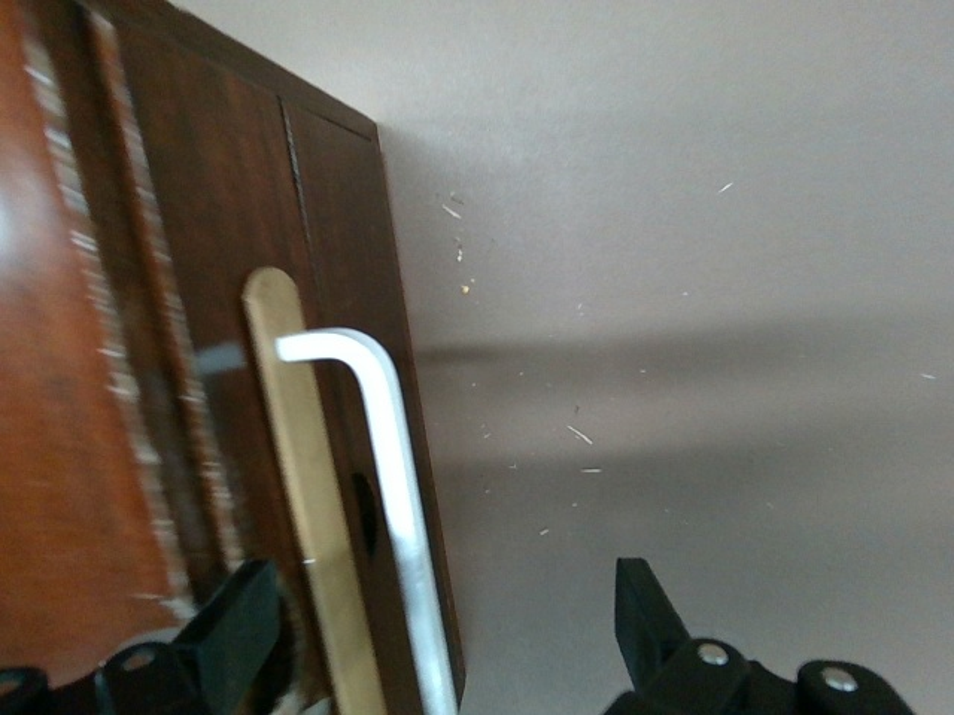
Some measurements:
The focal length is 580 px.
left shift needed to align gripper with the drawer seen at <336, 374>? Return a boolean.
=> true
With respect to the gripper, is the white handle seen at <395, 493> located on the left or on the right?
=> left
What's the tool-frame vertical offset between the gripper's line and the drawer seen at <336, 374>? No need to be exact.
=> 54mm up
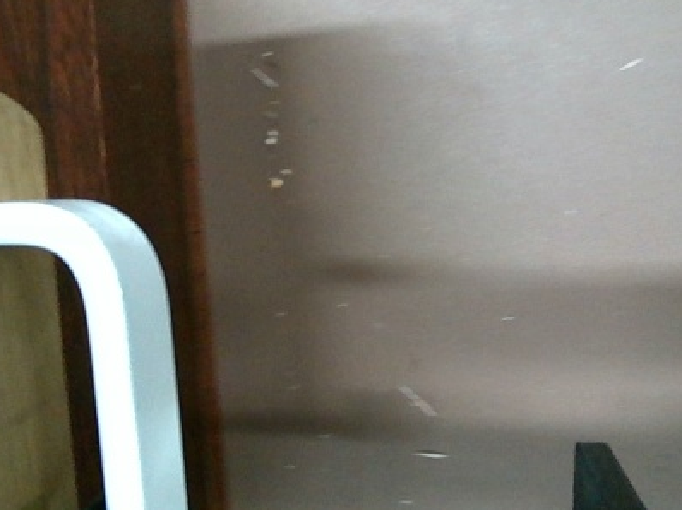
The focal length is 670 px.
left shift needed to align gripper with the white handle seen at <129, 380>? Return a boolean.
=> true
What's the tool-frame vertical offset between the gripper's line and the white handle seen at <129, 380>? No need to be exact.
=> 39mm up
